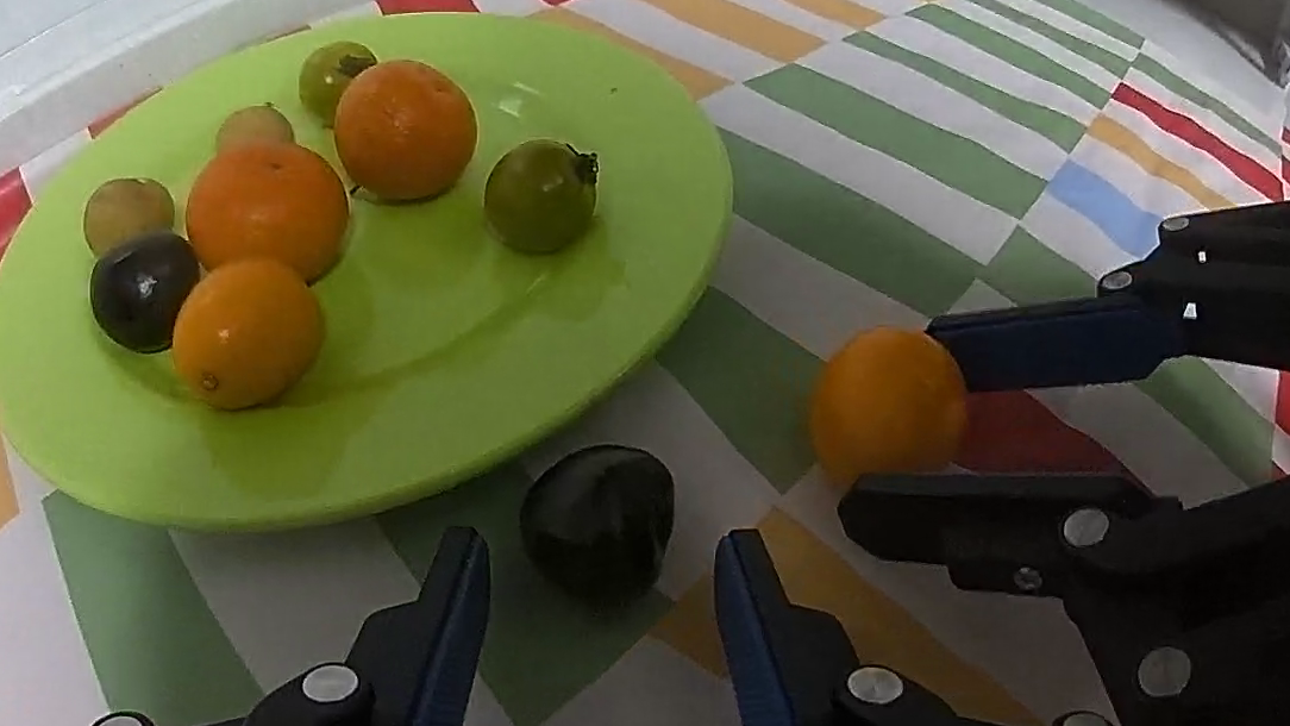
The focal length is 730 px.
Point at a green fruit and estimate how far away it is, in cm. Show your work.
Location: (539, 196)
Edge pixels: (537, 253), (543, 139)
Size in the image = √((543 - 537)² + (253 - 139)²) = 114 px
True size ≈ 2.8 cm
Depth = focal length × true size / size in the image = 730 × 2.8 / 114 = 17.9 cm
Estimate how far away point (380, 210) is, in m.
0.198
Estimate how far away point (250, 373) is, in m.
0.137
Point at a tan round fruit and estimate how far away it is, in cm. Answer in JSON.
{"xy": [130, 207], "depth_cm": 16.9}
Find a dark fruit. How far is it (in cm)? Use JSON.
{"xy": [136, 288], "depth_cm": 14.9}
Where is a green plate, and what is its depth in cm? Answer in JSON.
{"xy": [461, 346], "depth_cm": 16.2}
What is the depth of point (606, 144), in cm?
20.8
